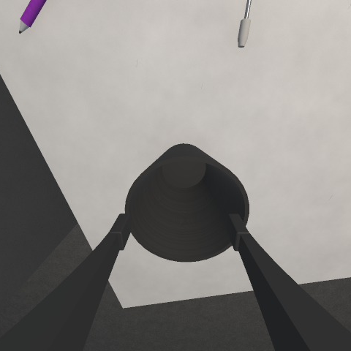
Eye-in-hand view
Input: Find the distance between the plug at <244, 27> and the camera. I need it in m.
Output: 0.169m
Input: Which lies at the greater depth: the spot at pixel <303, 246> or the spot at pixel <213, 5>?
Output: the spot at pixel <303, 246>
Input: How far back from the lens is the spot at pixel <241, 163>, in m?
Output: 0.229m
Input: In this image, is the spot at pixel <225, 15> over 0.1m away from the camera?
Output: yes
